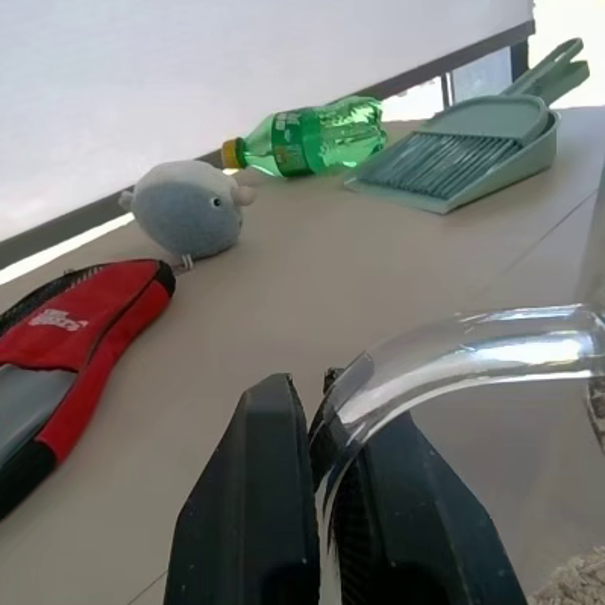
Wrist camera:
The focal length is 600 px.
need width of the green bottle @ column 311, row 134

roughly 6.0 cm

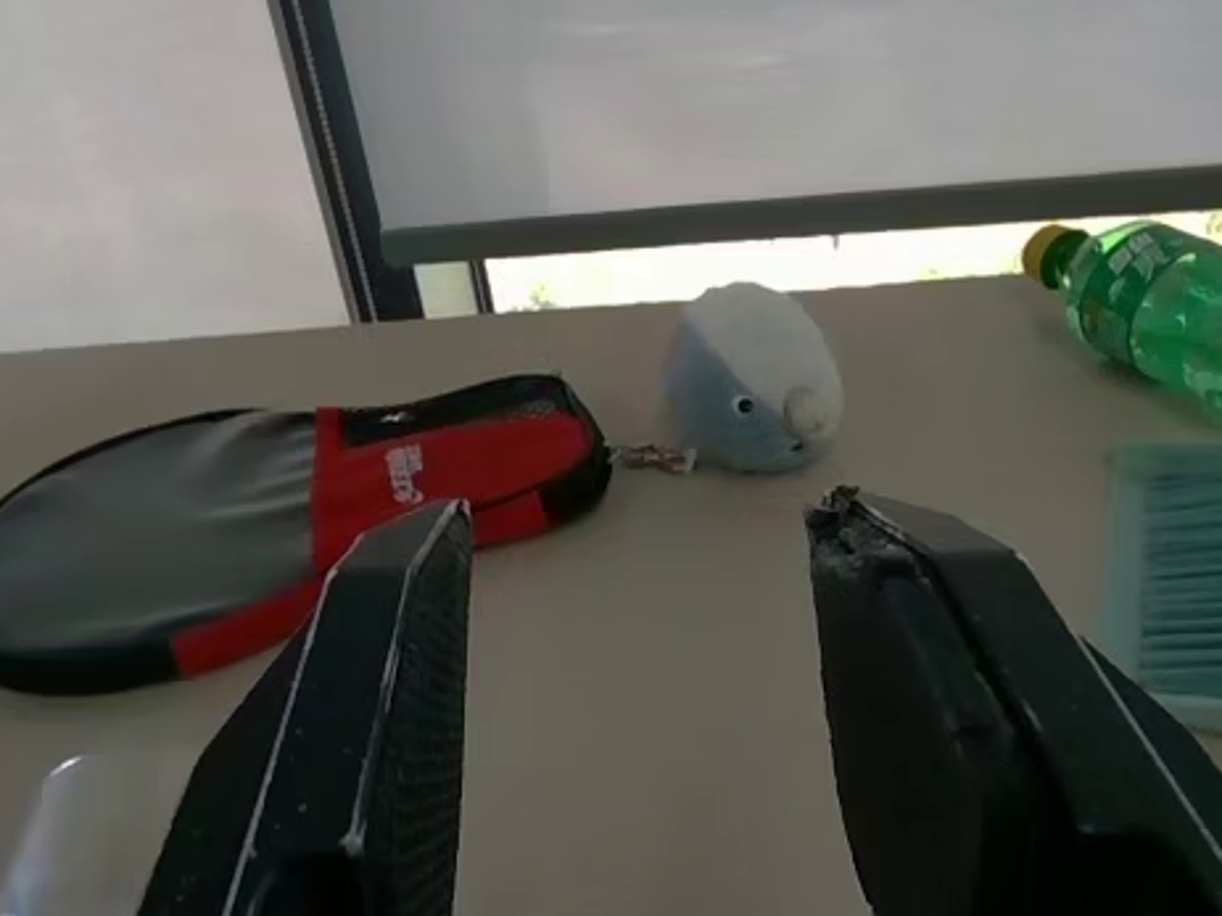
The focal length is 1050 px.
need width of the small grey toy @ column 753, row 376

roughly 7.1 cm

